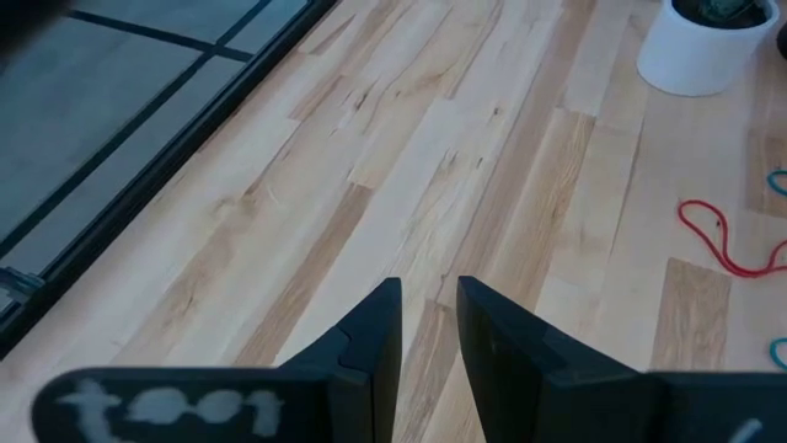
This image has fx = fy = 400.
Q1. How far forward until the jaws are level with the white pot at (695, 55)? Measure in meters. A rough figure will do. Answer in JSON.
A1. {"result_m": 0.33}

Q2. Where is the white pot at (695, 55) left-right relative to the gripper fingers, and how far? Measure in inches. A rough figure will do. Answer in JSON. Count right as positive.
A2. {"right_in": 11}

